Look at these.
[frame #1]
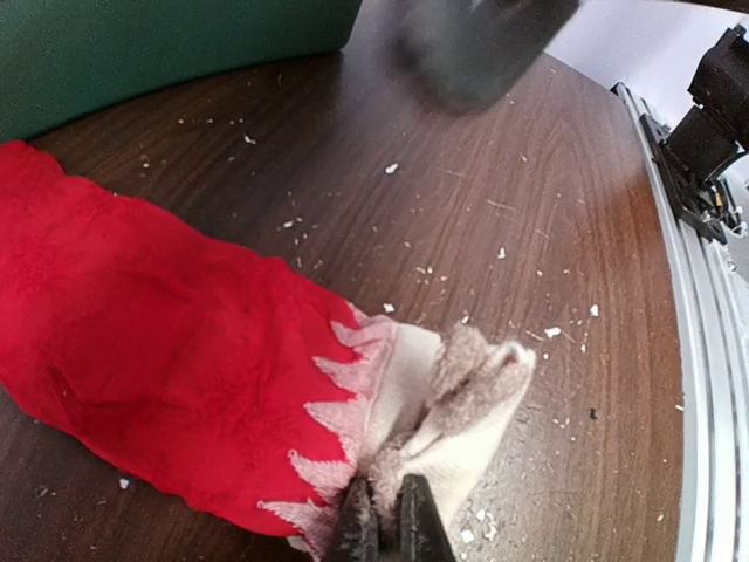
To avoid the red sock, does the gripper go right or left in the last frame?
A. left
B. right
B
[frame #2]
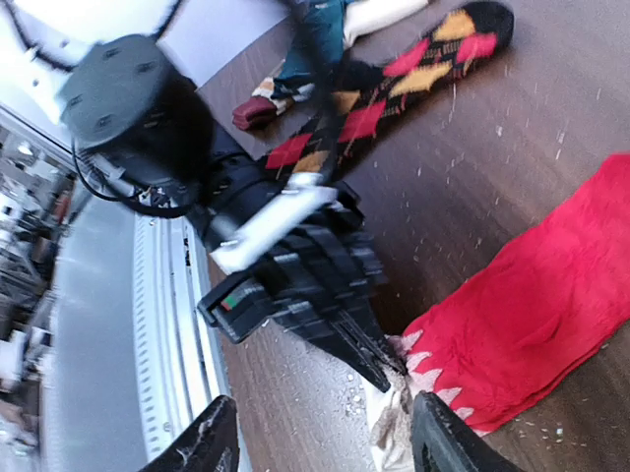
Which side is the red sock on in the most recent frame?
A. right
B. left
A
